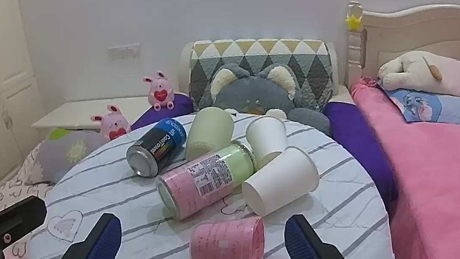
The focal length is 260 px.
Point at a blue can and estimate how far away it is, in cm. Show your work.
Pixel: (153, 153)
Edge pixels: (145, 134), (170, 162)
Size in pixels = √((170 − 145)² + (162 − 134)²) = 38 px
True size ≈ 6.4 cm
Distance from the camera = focal length × true size / size in pixels = 260 × 6.4 / 38 = 43.8 cm
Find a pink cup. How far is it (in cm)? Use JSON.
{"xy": [228, 249], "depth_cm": 23.0}
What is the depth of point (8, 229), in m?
0.101
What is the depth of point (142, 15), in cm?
128.8
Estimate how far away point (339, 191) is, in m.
0.342
